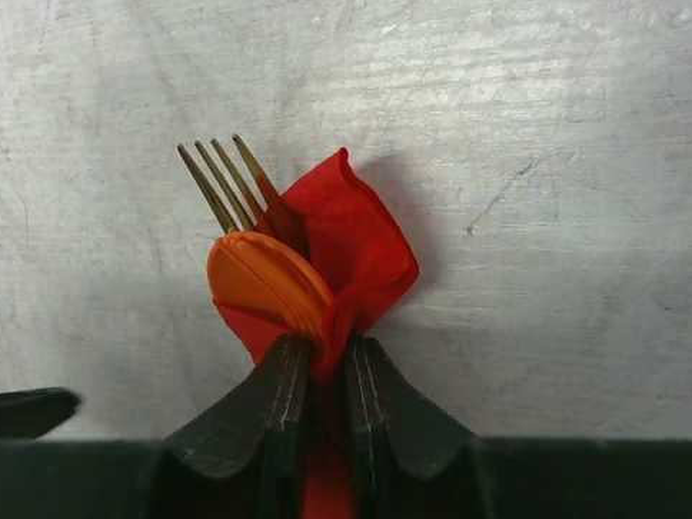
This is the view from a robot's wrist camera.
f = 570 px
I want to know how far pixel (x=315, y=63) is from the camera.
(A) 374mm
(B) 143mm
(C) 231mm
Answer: (B)
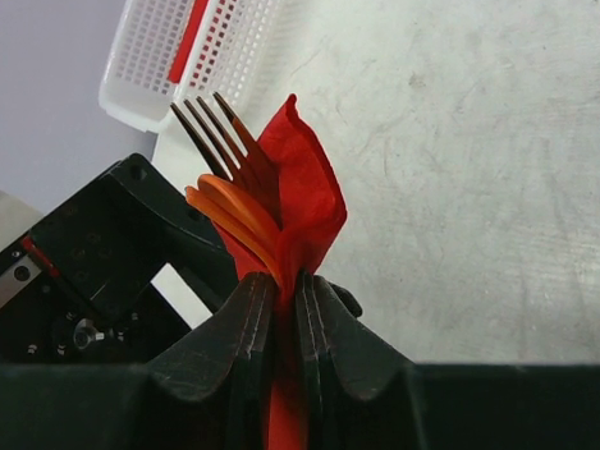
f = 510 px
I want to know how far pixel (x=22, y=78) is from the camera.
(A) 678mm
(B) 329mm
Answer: (A)
